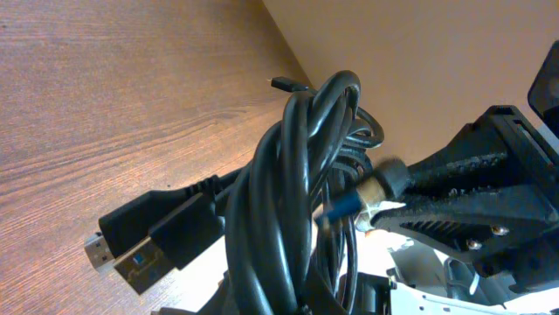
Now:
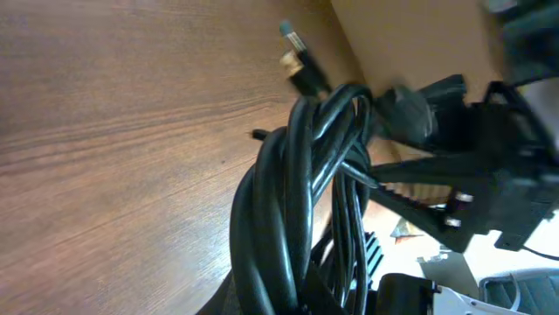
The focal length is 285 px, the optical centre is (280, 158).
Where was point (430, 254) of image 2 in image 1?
[399, 244]
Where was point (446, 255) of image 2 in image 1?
[412, 242]
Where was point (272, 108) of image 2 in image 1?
[217, 125]
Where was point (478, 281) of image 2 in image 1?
[442, 261]
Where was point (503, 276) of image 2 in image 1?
hidden
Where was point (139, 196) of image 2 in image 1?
[74, 235]
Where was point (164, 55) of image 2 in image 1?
[93, 83]
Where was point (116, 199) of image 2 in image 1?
[47, 243]
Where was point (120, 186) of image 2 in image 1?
[51, 228]
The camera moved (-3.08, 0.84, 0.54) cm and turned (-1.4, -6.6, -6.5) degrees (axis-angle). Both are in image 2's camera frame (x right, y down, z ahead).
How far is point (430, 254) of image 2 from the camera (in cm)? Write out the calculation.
Same point in image 1: (399, 244)
Lens distortion: small
With the camera's turn undone = (399, 244) rotated by (1.4, 6.6, 6.5) degrees = (428, 256)
Parallax in x = 428 - 430 = -2 px, too small to triangulate
Depth by eye ≈ 245.4 cm
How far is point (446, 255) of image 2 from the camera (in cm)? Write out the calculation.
Same point in image 1: (412, 242)
Lens distortion: small
With the camera's turn undone = (412, 242) rotated by (1.4, 6.6, 6.5) degrees = (442, 256)
Parallax in x = 442 - 446 = -4 px, too small to triangulate
Depth by eye ≈ 245.9 cm
